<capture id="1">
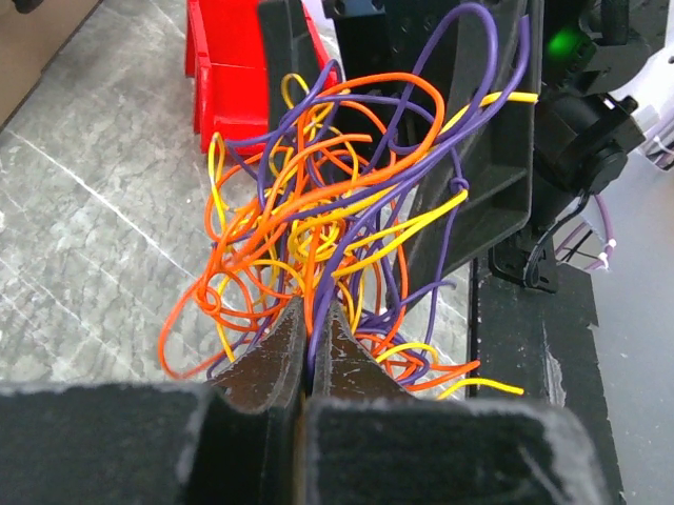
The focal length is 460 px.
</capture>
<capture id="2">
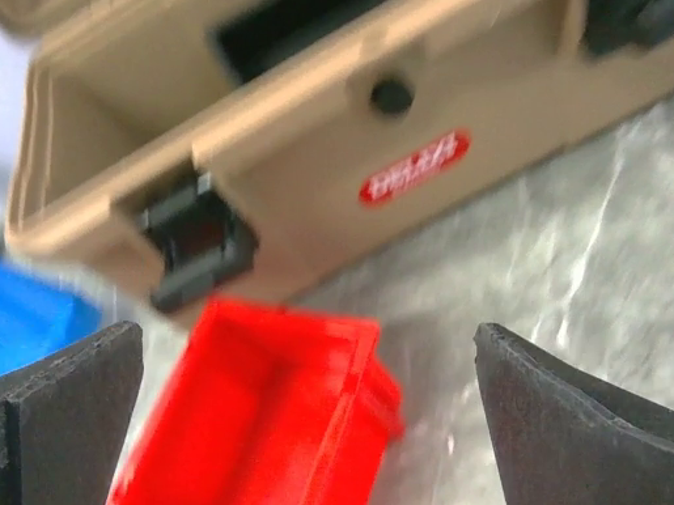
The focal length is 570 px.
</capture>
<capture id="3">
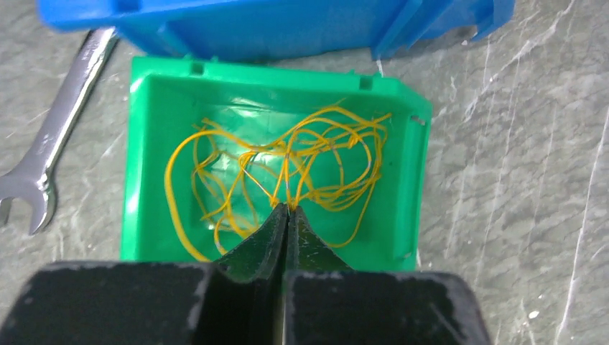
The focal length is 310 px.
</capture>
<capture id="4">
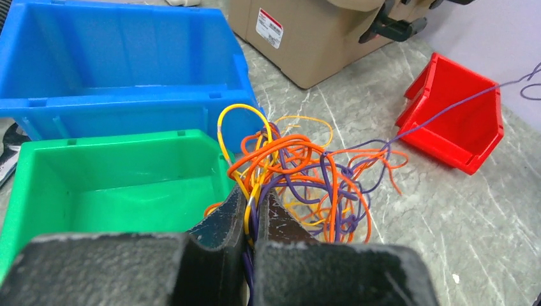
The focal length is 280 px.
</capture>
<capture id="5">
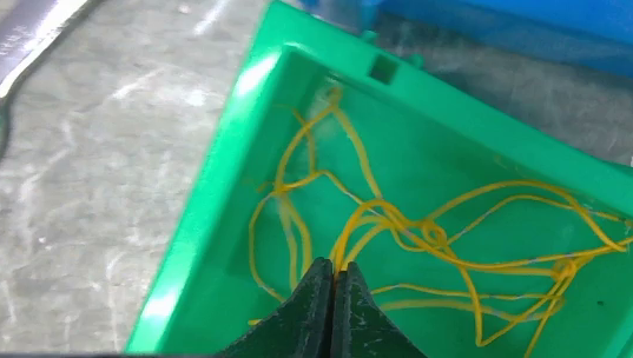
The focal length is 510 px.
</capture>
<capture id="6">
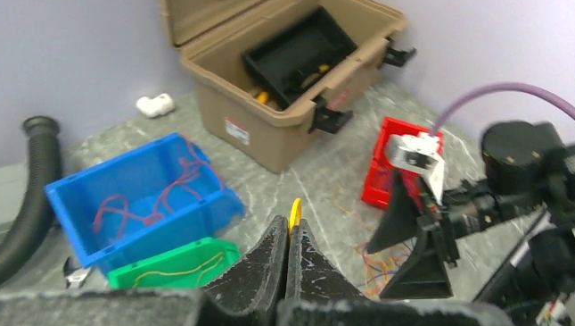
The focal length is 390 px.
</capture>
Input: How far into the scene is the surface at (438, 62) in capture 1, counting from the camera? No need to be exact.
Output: 180 millimetres.
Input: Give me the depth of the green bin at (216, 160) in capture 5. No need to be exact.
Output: Somewhere near 145 millimetres.
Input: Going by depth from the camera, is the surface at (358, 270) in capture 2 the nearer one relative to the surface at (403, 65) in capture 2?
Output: no
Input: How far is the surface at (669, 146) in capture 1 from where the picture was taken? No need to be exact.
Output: About 658 millimetres from the camera.
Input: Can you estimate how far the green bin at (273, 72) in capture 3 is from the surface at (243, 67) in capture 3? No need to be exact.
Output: About 16 millimetres apart.
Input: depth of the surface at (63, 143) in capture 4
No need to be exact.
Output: Approximately 226 millimetres.
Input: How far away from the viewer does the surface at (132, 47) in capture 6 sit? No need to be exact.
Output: That's 734 millimetres.
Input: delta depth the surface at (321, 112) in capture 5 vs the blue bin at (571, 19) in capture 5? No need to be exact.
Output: Just about 115 millimetres.
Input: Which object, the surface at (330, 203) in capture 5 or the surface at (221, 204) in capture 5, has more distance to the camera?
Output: I'd go with the surface at (330, 203) in capture 5.
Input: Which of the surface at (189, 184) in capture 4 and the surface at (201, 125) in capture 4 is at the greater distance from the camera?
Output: The surface at (189, 184) in capture 4, I'd say.
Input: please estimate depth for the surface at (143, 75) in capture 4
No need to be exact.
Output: Depth: 367 millimetres.
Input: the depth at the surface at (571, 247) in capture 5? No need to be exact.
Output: 216 millimetres, roughly.
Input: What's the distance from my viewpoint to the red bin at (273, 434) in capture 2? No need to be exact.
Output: 369 millimetres.
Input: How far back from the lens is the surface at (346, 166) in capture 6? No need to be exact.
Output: 773 millimetres.
